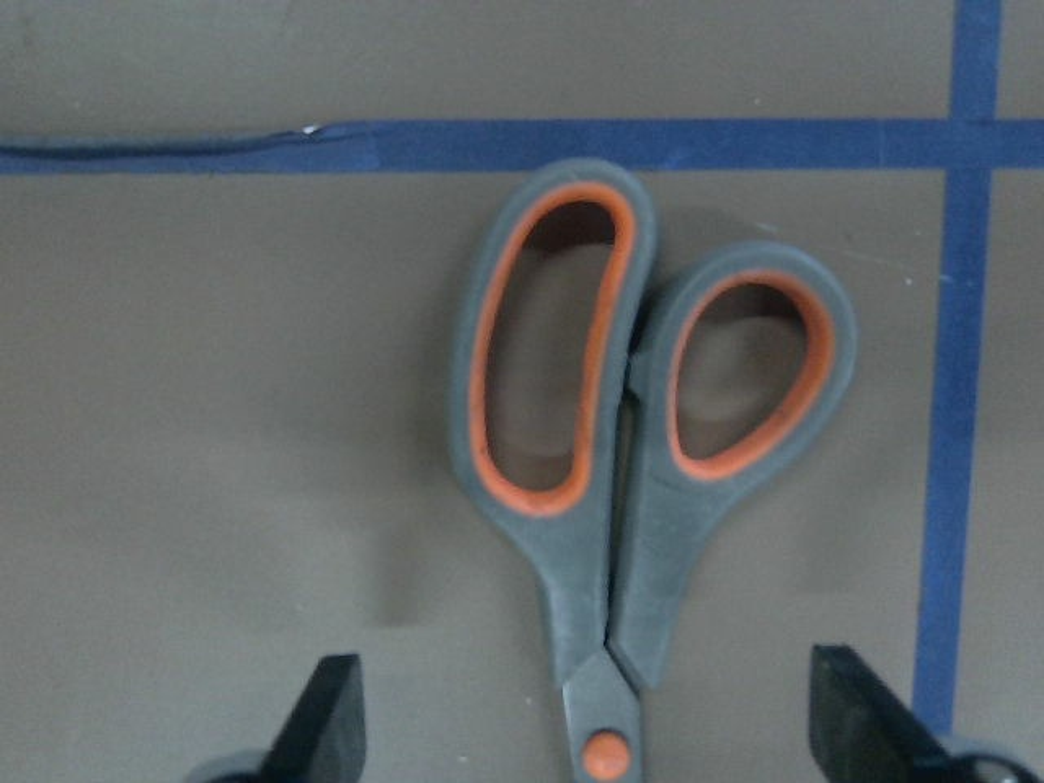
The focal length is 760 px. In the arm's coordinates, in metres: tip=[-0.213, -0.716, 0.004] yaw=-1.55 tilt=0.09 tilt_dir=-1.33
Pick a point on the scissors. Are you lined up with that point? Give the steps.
Scissors: pixel (602, 490)
Going straight down, the gripper lands at: (581, 666)
Error right in the picture ≈ 0.003 m
Error up in the picture ≈ 0.040 m
Picture right, in the arm's axes = (cos(yaw), sin(yaw)) = (cos(-1.55), sin(-1.55)) = (0.021, -1.000)
Picture up, in the arm's axes = (-sin(yaw), cos(yaw)) = (1.000, 0.021)
Move = error right × picture right + error up × picture up = 0.003 × (0.021, -1.000) + 0.040 × (1.000, 0.021) = (0.040, -0.002) m
Goal = tip + move = (-0.213, -0.716) + (0.040, -0.002) = (-0.173, -0.718) m
Distance to move = √(0.040² + (-0.002)²) = 0.040 m
Lined up (within 0.02 m)? 0.040 ≥ 0.02, so no
